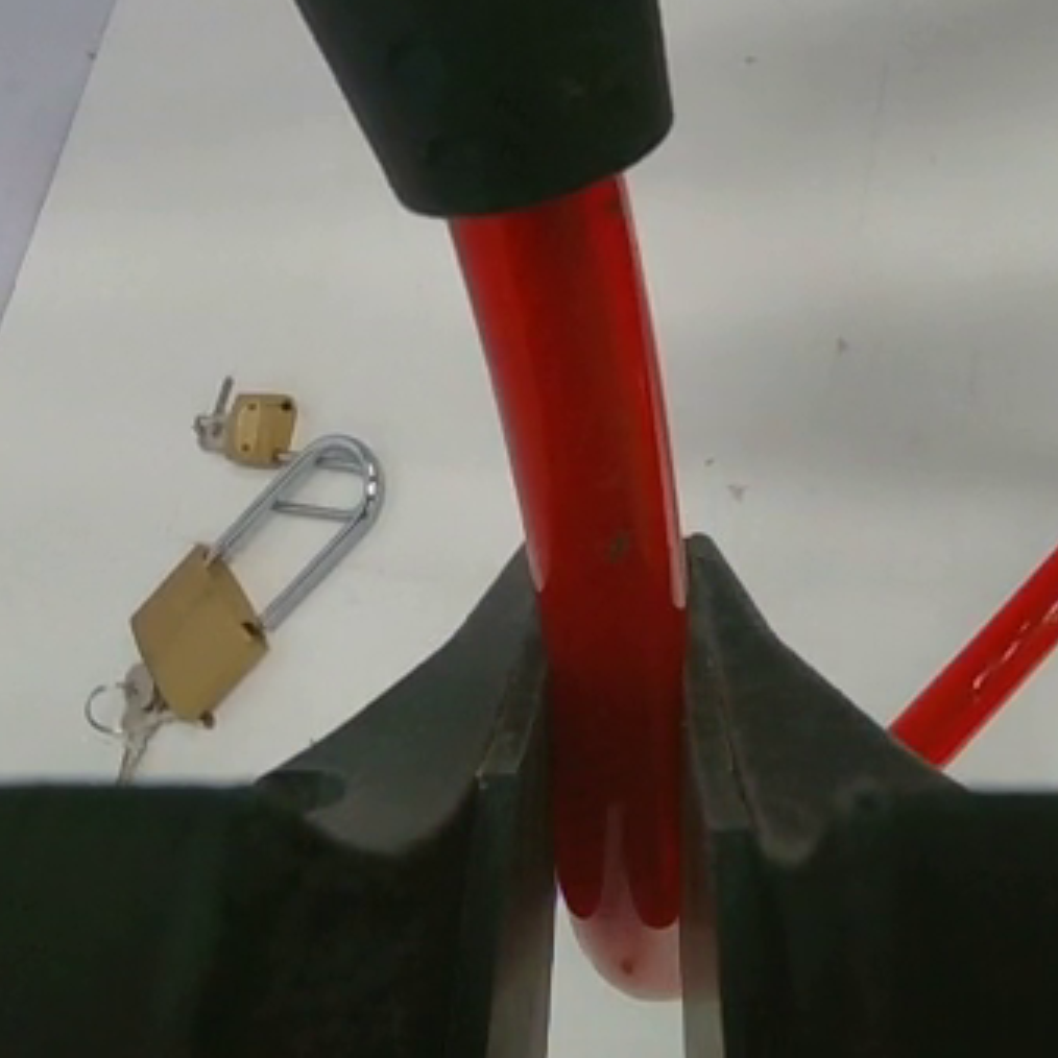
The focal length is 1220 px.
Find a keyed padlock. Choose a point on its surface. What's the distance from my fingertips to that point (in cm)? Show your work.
Where the fingertips would meet: at (618, 557), depth ≈ 14.9 cm
Keyed padlock: at (198, 630), depth ≈ 48.3 cm
Forward = object depth - fingertip depth = 48.3 - 14.9 = 33.4 cm
Right of the fingertips ≈ -17.6 cm
Down from the fingertips ≈ 7.1 cm
Total distance = √(forward² + right² + down²) = √(33.4² + (-17.6)² + 7.1²) = 38.4 cm
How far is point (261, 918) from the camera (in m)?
0.04
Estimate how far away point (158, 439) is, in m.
0.55
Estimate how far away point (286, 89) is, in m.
0.59
